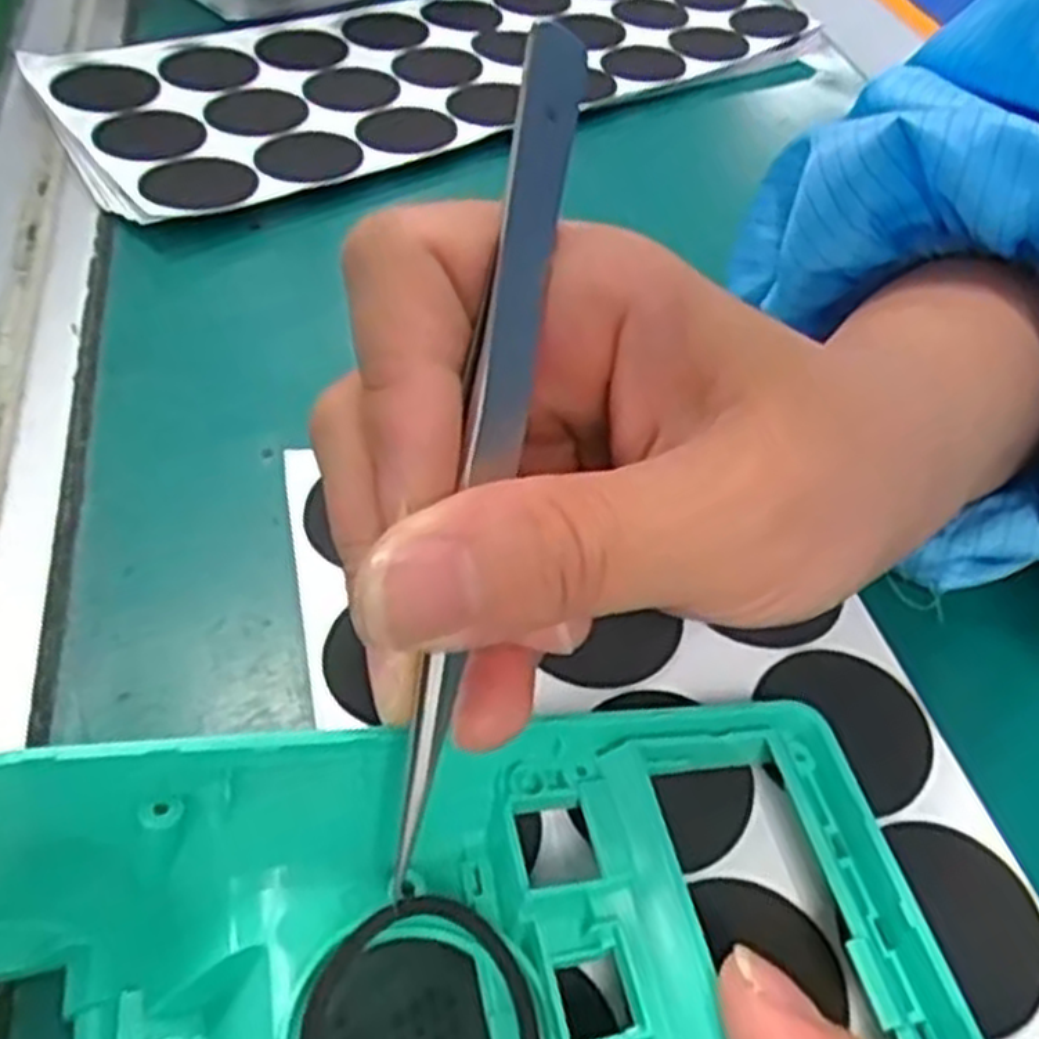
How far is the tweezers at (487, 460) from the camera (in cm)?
14.4
